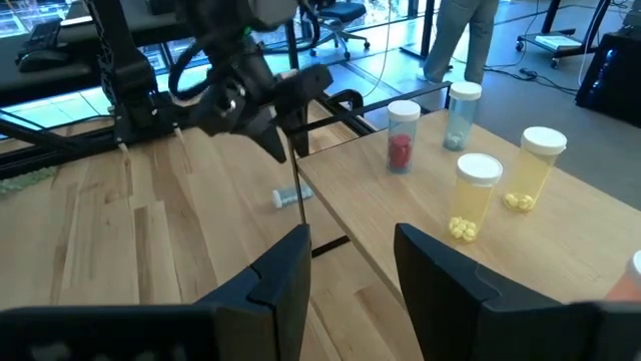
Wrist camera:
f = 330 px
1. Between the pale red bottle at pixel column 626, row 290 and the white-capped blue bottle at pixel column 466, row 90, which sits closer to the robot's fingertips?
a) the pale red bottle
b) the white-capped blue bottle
a
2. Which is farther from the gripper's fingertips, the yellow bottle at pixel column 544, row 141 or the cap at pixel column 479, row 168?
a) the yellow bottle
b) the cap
a
